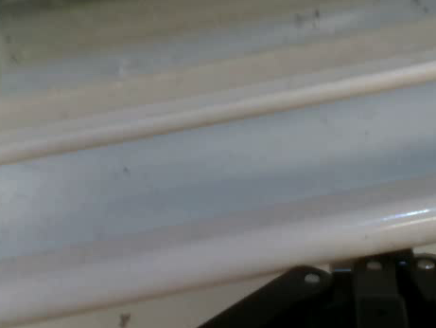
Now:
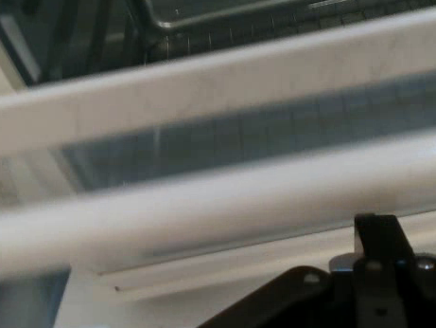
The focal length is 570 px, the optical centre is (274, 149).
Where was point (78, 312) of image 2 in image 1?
out of view
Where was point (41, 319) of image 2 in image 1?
out of view
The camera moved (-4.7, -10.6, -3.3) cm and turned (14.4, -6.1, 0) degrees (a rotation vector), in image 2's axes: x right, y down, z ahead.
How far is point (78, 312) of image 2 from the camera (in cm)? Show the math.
In image 1: out of view, so can't triangulate
Depth by eye ~ 46.2 cm
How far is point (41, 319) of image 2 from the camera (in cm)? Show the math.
In image 1: out of view, so can't triangulate
Depth by eye ~ 46.2 cm
